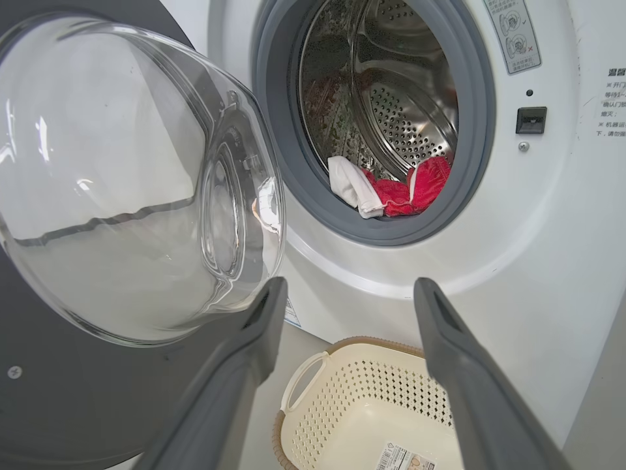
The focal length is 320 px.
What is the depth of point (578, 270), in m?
0.29
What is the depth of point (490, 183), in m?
0.33
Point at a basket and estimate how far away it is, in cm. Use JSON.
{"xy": [368, 422], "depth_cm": 53.6}
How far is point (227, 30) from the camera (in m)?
0.43
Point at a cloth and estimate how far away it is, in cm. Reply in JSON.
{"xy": [350, 185], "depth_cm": 52.5}
